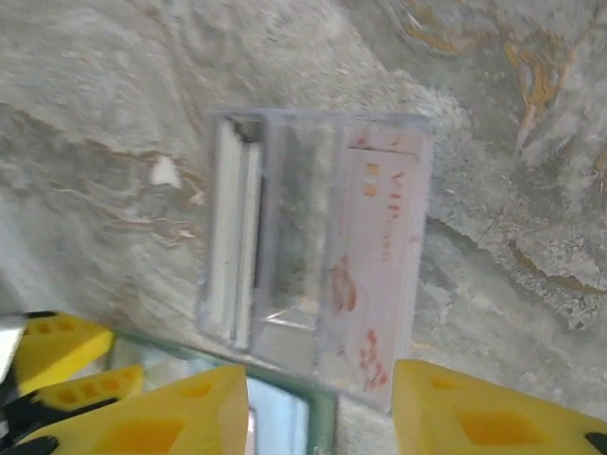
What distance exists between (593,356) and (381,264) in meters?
0.102

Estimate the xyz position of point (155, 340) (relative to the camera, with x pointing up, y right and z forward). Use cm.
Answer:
(-6.9, -9.0, 29.3)

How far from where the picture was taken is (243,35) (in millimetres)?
242

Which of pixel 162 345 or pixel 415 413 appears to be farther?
pixel 162 345

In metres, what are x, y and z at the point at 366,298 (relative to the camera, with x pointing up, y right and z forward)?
(-0.025, 0.023, 0.172)

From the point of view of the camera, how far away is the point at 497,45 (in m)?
0.190

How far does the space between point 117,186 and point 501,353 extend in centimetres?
23.3

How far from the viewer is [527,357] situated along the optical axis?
0.660 feet

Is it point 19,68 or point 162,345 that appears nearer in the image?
point 162,345

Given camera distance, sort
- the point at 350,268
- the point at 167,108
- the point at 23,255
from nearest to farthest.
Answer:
the point at 350,268 < the point at 167,108 < the point at 23,255

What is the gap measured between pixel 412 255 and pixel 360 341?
4.2cm

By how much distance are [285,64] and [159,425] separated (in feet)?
0.641

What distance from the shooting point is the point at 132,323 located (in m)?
0.302

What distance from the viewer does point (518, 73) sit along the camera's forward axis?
18.9cm

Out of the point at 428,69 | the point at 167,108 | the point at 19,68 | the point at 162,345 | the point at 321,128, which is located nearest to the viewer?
the point at 428,69

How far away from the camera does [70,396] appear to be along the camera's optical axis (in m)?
0.246

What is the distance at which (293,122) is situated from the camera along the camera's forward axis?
0.773 ft

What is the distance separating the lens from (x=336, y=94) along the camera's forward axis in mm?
224

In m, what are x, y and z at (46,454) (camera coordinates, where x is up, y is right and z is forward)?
(-0.030, -0.034, 0.063)

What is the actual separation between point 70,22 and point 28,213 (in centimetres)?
13.4

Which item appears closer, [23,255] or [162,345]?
[162,345]

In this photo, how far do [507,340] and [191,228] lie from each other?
0.569ft

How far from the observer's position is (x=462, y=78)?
0.198 metres
